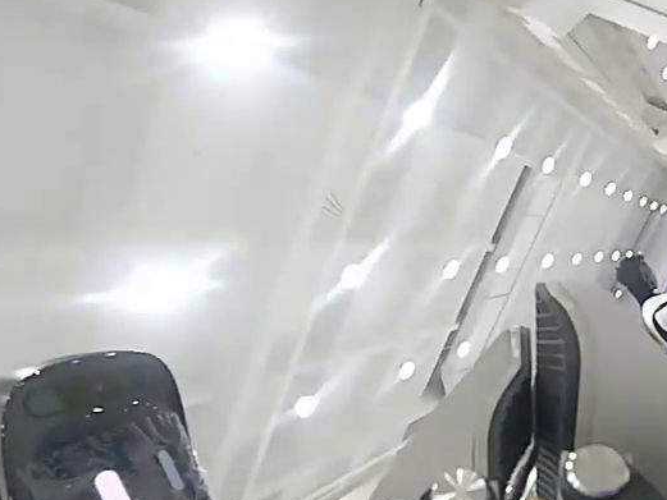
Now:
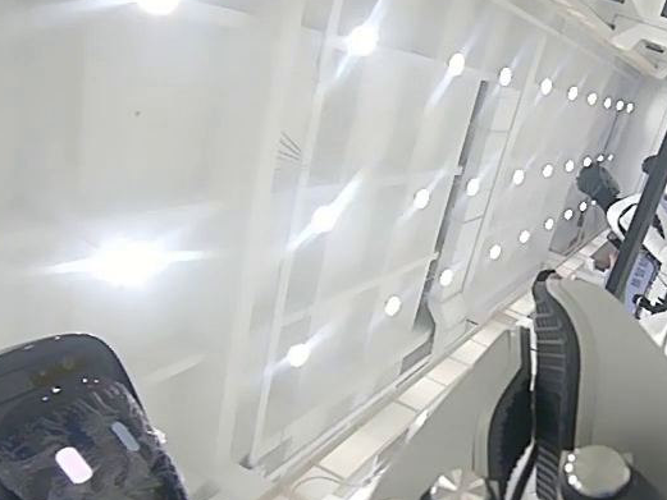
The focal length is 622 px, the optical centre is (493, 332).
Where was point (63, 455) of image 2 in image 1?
[102, 481]
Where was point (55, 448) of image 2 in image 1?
[96, 471]
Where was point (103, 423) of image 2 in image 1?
[150, 452]
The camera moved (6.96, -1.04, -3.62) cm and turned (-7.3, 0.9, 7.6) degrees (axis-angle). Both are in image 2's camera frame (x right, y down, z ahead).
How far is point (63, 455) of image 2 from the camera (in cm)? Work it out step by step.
Same point in image 1: (102, 481)
Lens distortion: too large to triangulate
Depth ≈ 49.2 cm
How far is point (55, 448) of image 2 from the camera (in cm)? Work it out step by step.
Same point in image 1: (96, 471)
Lens distortion: too large to triangulate
Depth ≈ 49.1 cm
